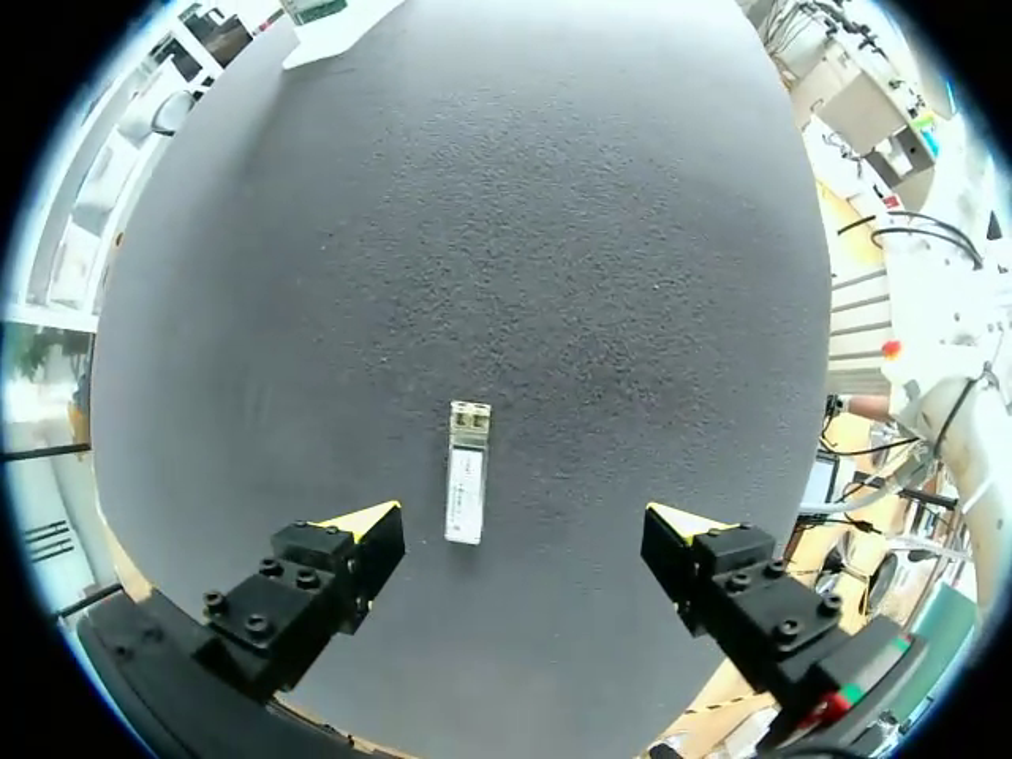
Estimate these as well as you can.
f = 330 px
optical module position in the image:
(467, 494)
